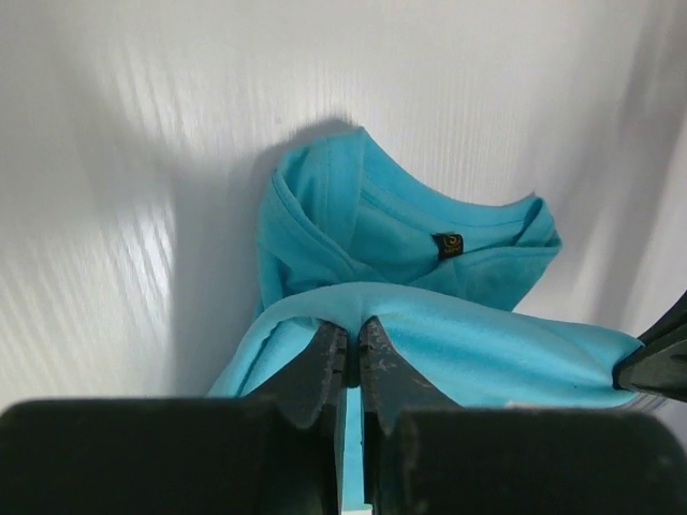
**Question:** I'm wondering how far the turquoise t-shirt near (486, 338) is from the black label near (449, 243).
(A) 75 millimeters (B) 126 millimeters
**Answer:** A

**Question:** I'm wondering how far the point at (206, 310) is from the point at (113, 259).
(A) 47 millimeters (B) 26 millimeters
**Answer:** A

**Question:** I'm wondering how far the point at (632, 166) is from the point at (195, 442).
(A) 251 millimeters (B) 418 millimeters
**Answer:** B

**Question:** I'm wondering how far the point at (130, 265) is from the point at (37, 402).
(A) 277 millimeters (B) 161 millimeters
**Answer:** B

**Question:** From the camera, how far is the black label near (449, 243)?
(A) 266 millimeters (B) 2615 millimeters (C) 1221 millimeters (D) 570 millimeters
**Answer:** A

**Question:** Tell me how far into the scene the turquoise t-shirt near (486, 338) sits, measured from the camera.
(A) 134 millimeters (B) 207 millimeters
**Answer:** B

